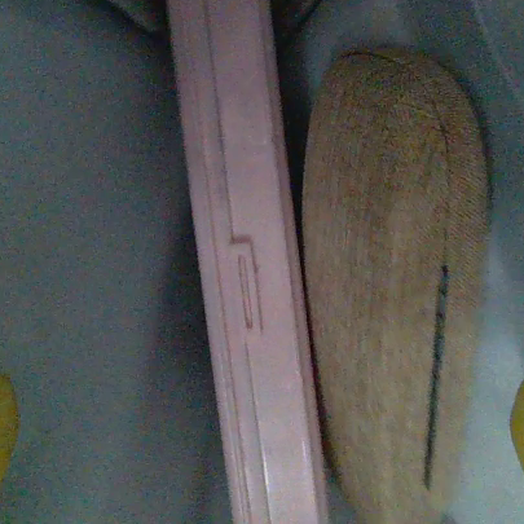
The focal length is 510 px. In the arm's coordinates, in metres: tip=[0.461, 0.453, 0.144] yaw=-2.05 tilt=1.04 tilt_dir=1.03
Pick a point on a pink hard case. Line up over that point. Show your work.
Pink hard case: at (240, 264)
Going straight down, the gripper lands at: (465, 312)
Offset right in the picture ≈ -0.051 m
Offset up in the picture ≈ -0.003 m
Picture right, in the arm's axes = (cos(yaw), sin(yaw)) = (cos(-2.05), sin(-2.05)) = (-0.461, -0.887)
Picture up, in the arm's axes = (-sin(yaw), cos(yaw)) = (0.887, -0.461)
Move = offset right * picture right + offset up * picture up = -0.051 * (-0.461, -0.887) + (-0.003) * (0.887, -0.461) = (0.021, 0.047) m
New position = tip + move = (0.461, 0.453) + (0.021, 0.047) = (0.482, 0.500) m
Length of the move = sqrt(0.021^2 + 0.047^2) = 0.051 m
Already lined up (within 0.02 m)? 0.051 >= 0.02, so no
